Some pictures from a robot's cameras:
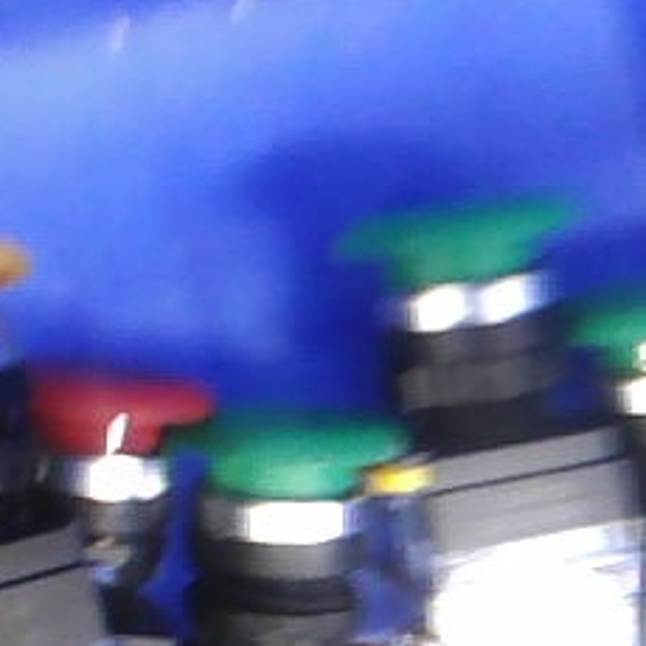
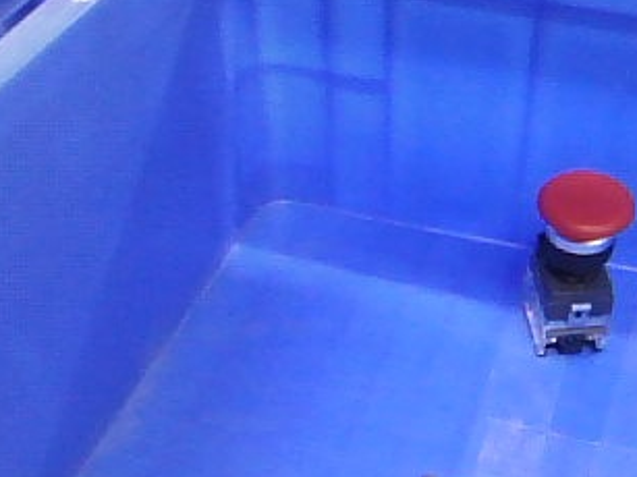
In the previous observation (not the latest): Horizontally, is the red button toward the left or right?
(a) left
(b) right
a
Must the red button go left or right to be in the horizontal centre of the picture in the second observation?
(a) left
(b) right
a
